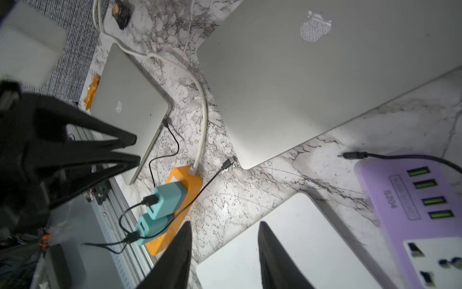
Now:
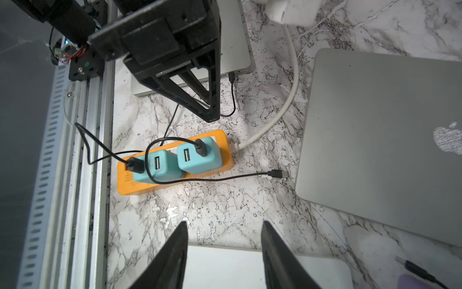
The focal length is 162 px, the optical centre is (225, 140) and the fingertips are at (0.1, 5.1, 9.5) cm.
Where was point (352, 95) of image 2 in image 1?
[235, 61]
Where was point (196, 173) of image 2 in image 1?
[176, 209]
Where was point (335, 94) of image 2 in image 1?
[224, 72]
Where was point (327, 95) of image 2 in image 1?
[220, 79]
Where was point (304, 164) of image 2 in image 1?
[235, 143]
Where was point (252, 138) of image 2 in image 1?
[198, 153]
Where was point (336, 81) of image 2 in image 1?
[219, 62]
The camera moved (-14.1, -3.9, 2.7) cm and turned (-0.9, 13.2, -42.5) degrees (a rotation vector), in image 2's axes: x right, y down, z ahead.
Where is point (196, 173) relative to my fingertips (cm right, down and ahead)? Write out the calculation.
Same point in image 1: (176, 209)
Lens distortion: small
Without the rotation = (176, 209) rotated by (0.9, -13.2, 42.5) degrees = (96, 143)
Disparity in x = 96 - 196 = -100 px
Pixels from centre = 96 - 225 = -129 px
Depth = (focal length * move right - pixels from centre * move ahead) / disparity = (162 * (-14.1) - (-129) * 2.7) / (-100) = (-2284.2 - (-348.3)) / (-100) = -1935.9 / (-100) = 19.4 cm
Right of the camera ~ -3.4 cm
Down from the camera ~ 3.6 cm
From the fingertips = (right, down, depth) - fingertips = (-3.4, 3.6, 19.4) - (0.1, 5.1, 9.5) = (-3.5, -1.5, 9.9) cm
Between the fingers? no
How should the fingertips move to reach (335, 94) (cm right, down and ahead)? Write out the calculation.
Same point in image 1: (224, 72)
Lens distortion: small
Without the rotation = (224, 72) rotated by (0.9, -13.2, 42.5) degrees = (237, 74)
Disparity in x = 237 - 335 = -98 px
Pixels from centre = 237 - 225 = 12 px
Depth = (focal length * move right - pixels from centre * move ahead) / disparity = (162 * (-14.1) - 12 * 2.7) / (-98) = (-2284.2 - 32.4) / (-98) = -2316.6 / (-98) = 23.6 cm
Right of the camera ~ 16.1 cm
Down from the camera ~ -6.3 cm
From the fingertips = (right, down, depth) - fingertips = (16.1, -6.3, 23.6) - (0.1, 5.1, 9.5) = (16.0, -11.4, 14.1) cm
Between the fingers? no
